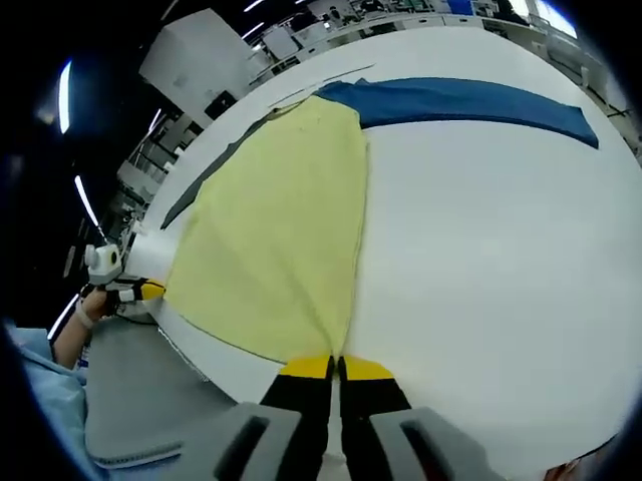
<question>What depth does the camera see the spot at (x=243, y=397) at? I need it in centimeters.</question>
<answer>roughly 13.0 cm</answer>
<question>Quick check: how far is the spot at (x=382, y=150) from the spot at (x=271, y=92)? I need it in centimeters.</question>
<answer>roughly 65.4 cm</answer>
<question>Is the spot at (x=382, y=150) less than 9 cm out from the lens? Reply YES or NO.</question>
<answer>NO</answer>
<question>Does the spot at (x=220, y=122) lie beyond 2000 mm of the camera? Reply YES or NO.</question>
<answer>NO</answer>
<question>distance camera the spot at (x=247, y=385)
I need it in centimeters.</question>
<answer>roughly 13.3 cm</answer>
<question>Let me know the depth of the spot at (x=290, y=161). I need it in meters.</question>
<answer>roughly 0.224 m</answer>
